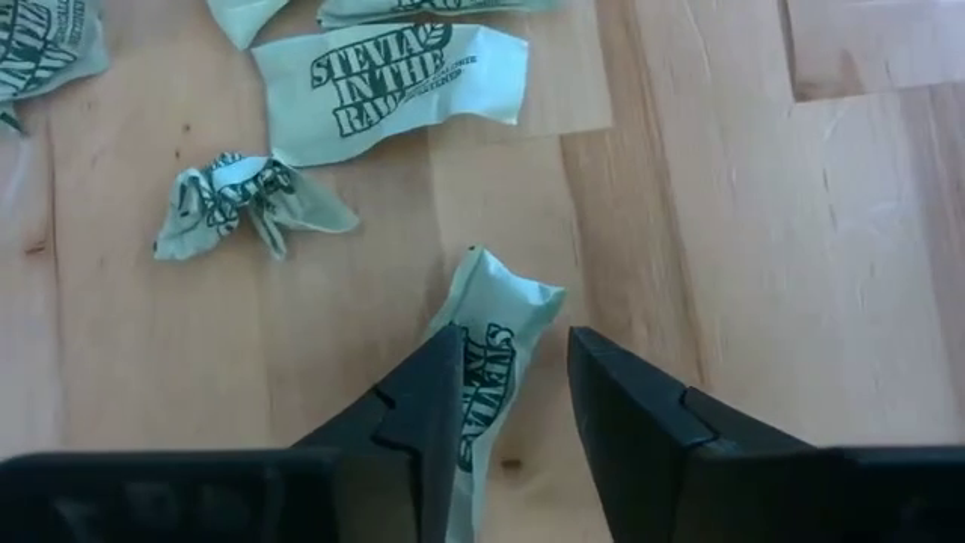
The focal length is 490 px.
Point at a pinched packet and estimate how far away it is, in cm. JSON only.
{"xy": [52, 29], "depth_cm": 10.6}
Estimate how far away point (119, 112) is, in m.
0.113
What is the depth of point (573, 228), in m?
0.112
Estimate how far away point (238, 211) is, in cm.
11.1
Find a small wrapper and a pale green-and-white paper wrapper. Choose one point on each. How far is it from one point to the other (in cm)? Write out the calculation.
Small wrapper: pixel (257, 183), depth: about 10.2 cm
Pale green-and-white paper wrapper: pixel (367, 82), depth: about 10.9 cm
Gap in the image plane: about 3.2 cm
Depth gap = 10.9 - 10.2 = 0.7 cm
Total distance = sqrt(gap in the image plane^2 + depth gap^2) = sqrt(3.2^2 + 0.7^2) = 3.3 cm
